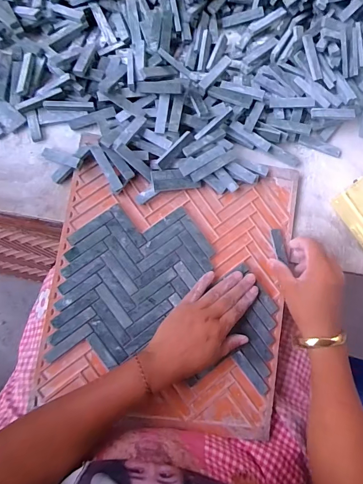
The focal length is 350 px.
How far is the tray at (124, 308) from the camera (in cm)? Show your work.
Edge pixels: (271, 166), (238, 438)
Actual span ≈ 36.4 cm
Apparent span = sqrt((271 - 238)^2 + (438 - 166)^2) = 274 px
Depth = focal length * actual span / apparent span = 350 * 36.4 / 274 = 46.5 cm
